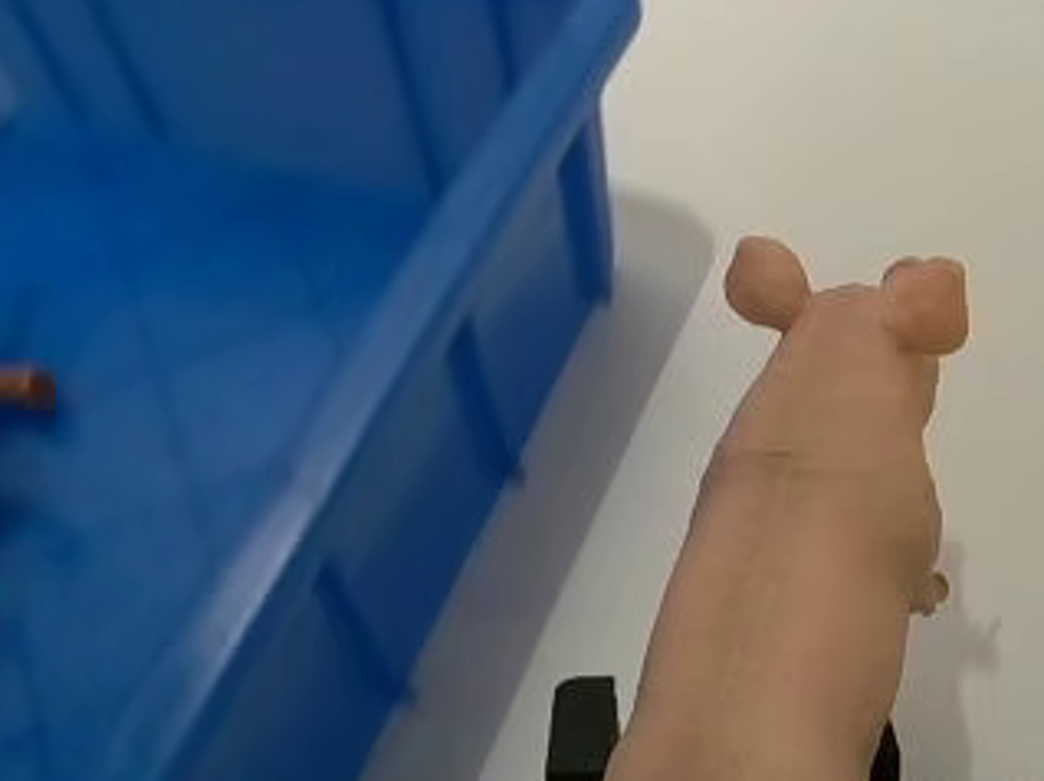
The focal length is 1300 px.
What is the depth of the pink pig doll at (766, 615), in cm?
14.4
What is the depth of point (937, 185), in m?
0.294
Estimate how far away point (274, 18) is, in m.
0.261
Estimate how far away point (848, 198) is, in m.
0.293
